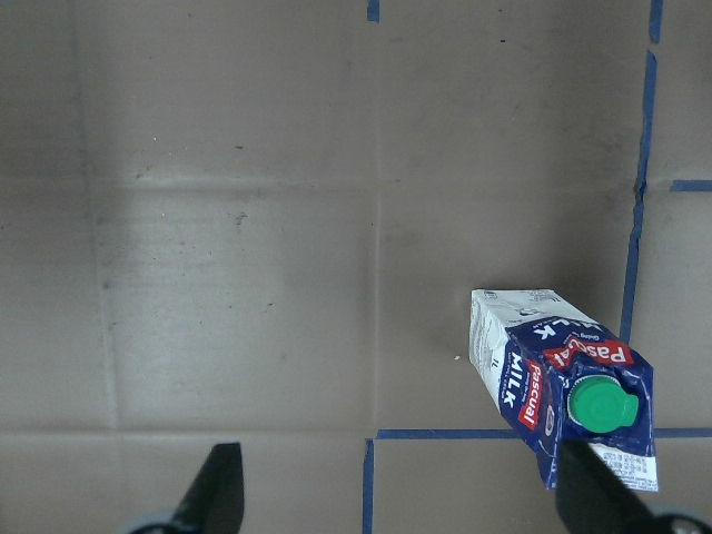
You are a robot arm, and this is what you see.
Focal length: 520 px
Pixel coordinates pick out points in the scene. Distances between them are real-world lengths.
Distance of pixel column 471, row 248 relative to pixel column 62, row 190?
roughly 35.8 cm

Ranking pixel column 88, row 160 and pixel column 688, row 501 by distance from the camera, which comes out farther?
It's pixel column 688, row 501.

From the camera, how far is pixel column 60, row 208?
Approximately 44.7 cm.

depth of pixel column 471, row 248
Depth: 45.8 cm.

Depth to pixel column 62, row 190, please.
It's about 44.4 cm away.

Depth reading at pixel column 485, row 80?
Depth: 43.0 cm.

